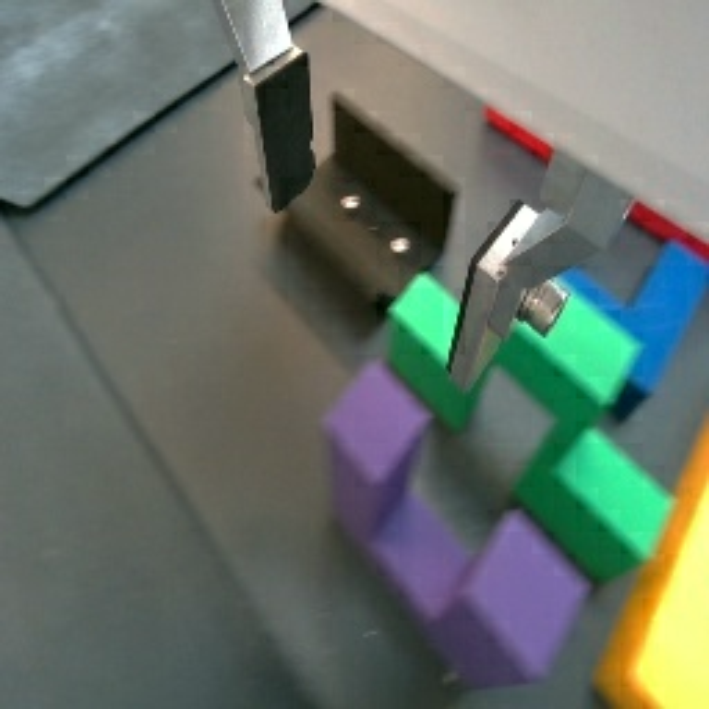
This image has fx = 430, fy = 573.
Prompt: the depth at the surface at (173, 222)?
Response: approx. 0.354 m

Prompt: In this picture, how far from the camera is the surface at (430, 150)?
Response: approx. 0.382 m

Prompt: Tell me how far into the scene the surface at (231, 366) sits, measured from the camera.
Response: approx. 0.299 m

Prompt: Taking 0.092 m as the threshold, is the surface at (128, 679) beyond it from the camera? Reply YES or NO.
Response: YES

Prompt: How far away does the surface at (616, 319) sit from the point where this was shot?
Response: approx. 0.273 m

